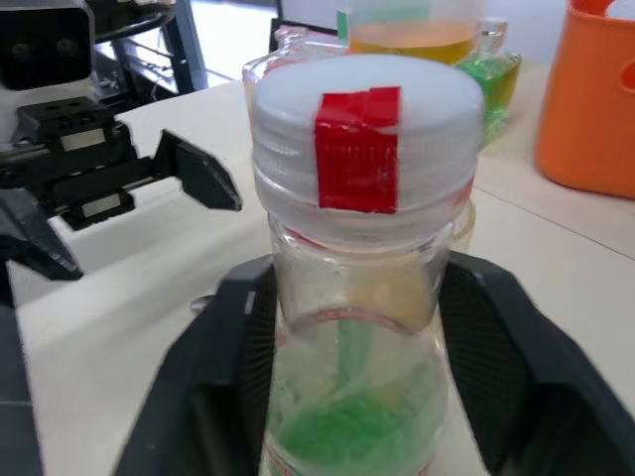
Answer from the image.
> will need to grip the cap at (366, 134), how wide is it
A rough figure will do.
Approximately 4 cm.
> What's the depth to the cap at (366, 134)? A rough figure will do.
I'd estimate 5 cm.
